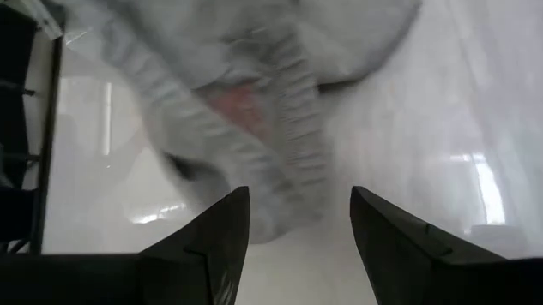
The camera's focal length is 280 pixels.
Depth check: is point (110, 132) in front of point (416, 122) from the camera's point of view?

No

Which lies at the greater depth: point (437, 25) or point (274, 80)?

Looks like point (274, 80).

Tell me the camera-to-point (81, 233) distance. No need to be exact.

Looks like 24 centimetres.

